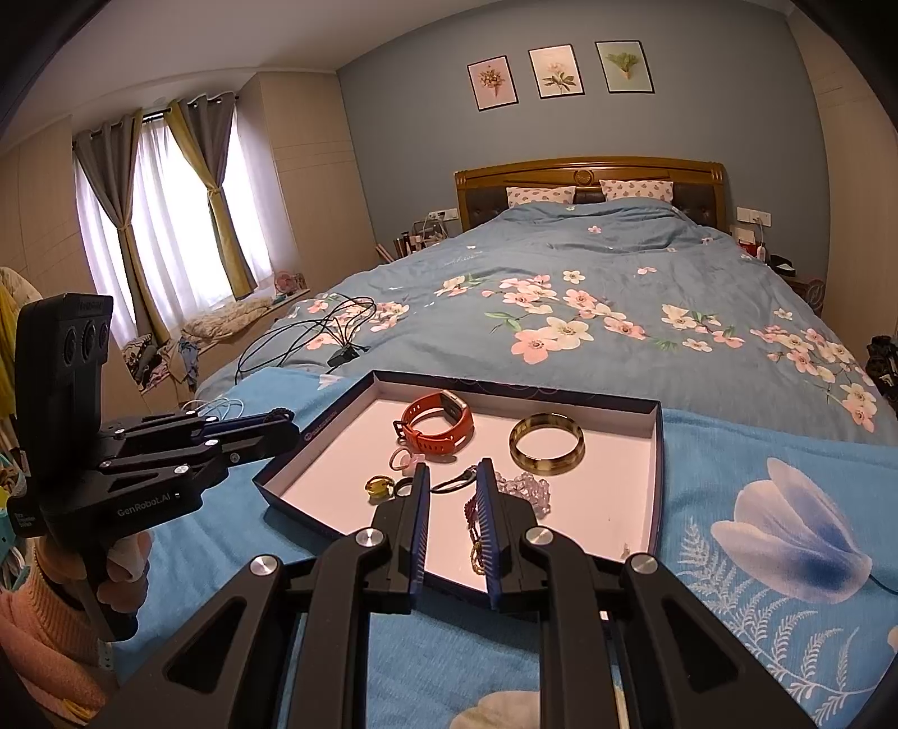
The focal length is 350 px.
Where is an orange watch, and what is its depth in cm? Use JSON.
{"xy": [444, 444], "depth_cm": 28.4}
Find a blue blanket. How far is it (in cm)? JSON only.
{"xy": [438, 659], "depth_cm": 14.8}
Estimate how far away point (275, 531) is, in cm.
24.4
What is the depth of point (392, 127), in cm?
213.8
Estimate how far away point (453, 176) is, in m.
2.195
